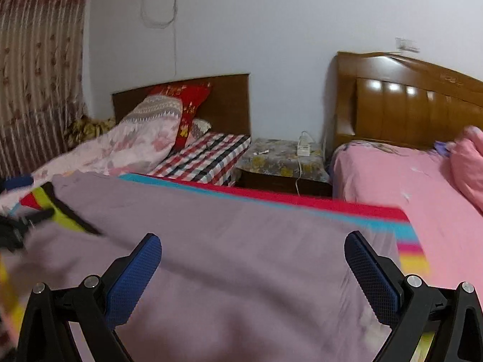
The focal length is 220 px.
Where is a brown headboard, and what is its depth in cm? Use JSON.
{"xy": [391, 98], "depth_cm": 109.9}
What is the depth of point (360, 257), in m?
0.09
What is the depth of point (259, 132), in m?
1.63
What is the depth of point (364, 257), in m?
0.09
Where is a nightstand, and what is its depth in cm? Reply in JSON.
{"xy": [269, 166], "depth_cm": 124.1}
